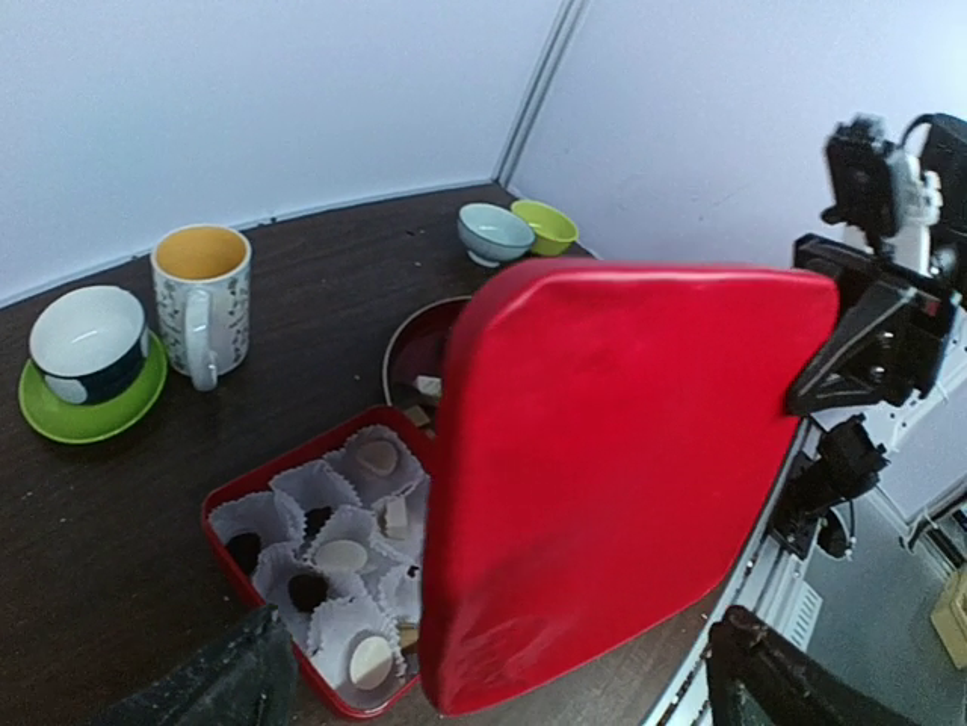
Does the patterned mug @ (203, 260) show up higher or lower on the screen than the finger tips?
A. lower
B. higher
B
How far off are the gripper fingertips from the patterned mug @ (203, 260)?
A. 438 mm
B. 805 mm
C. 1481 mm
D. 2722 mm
A
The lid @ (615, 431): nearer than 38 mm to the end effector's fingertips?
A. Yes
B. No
B
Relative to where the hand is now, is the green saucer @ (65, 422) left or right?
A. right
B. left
B
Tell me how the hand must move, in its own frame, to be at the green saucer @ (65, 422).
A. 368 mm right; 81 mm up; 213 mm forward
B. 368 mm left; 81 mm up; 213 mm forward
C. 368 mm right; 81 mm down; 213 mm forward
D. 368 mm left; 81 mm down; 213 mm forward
D
